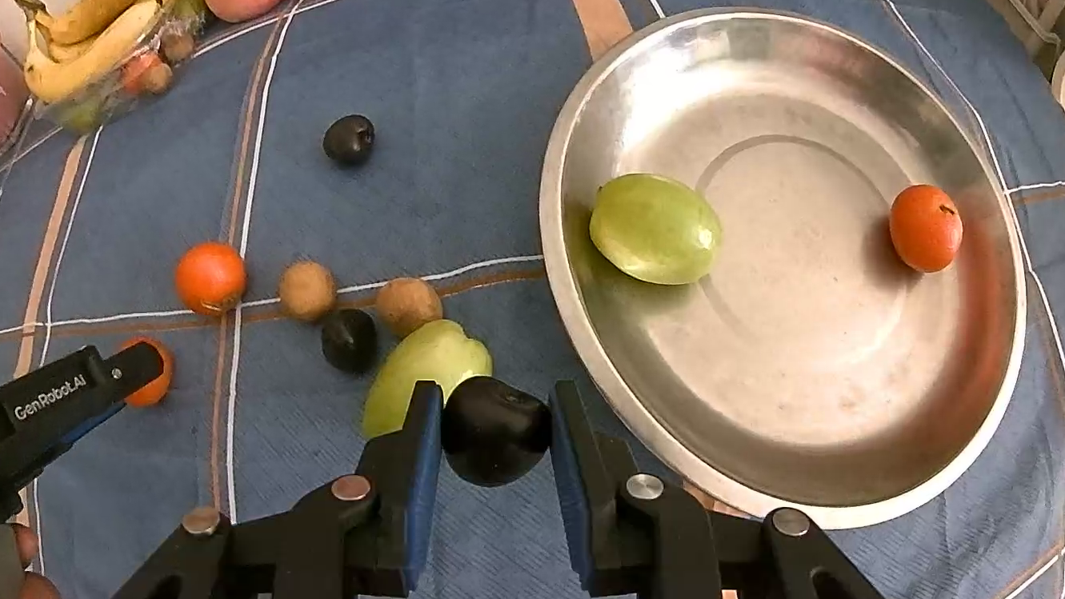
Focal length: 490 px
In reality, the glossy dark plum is 2.5 centimeters wide.
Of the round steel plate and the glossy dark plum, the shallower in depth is the glossy dark plum.
